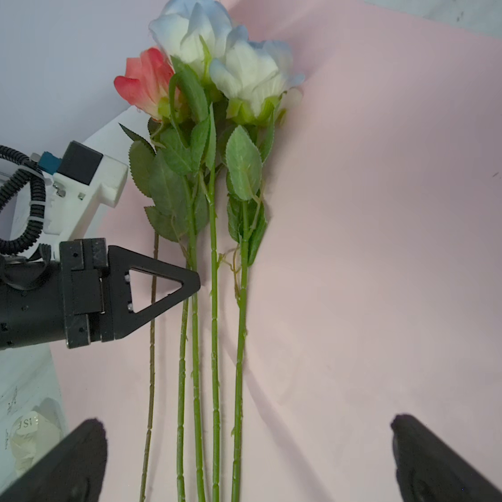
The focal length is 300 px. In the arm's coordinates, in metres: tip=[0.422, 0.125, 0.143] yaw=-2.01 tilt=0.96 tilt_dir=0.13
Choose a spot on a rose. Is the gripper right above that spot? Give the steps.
Rose: pixel (251, 75)
Where the gripper would land: (362, 394)
Gap right in the picture ≈ -0.040 m
Gap up in the picture ≈ 0.213 m
Picture right, in the arm's axes = (cos(yaw), sin(yaw)) = (cos(-2.01), sin(-2.01)) = (-0.425, -0.905)
Picture up, in the arm's axes = (-sin(yaw), cos(yaw)) = (0.905, -0.425)
Move = gap right * picture right + gap up * picture up = -0.040 * (-0.425, -0.905) + 0.213 * (0.905, -0.425) = (0.210, -0.054) m
New position = tip + move = (0.422, 0.125) + (0.210, -0.054) = (0.632, 0.071) m
Distance to move = sqrt(0.210^2 + (-0.054)^2) = 0.217 m
Lined up (within 0.02 m)? 0.217 >= 0.02, so no
